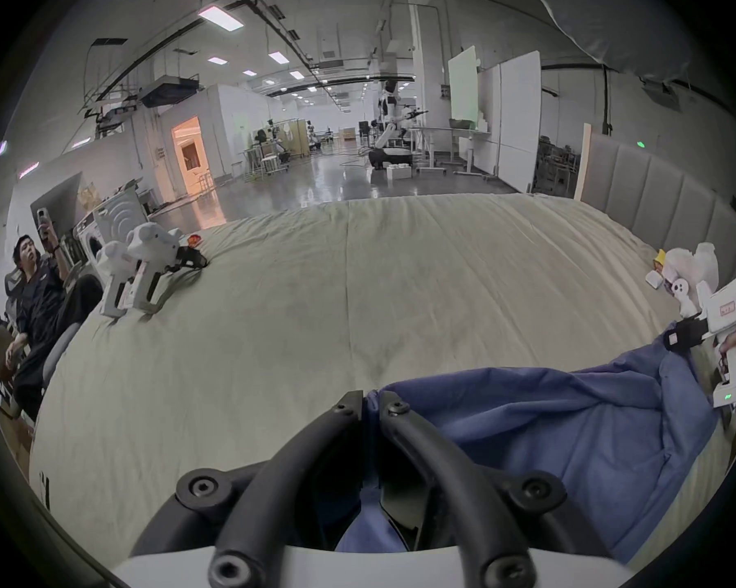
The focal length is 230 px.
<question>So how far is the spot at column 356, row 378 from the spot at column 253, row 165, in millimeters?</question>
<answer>About 6273 mm apart.</answer>
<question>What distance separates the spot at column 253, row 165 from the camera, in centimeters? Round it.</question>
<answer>About 475 cm from the camera.</answer>
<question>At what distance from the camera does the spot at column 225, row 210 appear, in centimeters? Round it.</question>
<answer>Somewhere near 301 cm.</answer>
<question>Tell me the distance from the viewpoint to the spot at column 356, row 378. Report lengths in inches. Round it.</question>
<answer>Estimated at 9 in.</answer>
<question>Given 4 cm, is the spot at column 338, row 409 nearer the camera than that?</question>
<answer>No.</answer>
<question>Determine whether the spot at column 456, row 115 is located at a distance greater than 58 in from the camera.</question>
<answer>Yes.</answer>
